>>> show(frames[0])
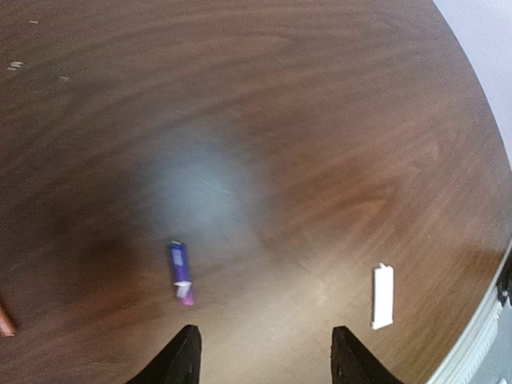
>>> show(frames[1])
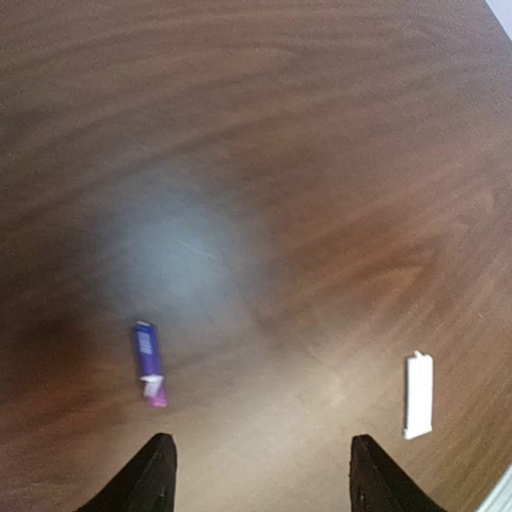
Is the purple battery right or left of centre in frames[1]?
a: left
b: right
a: left

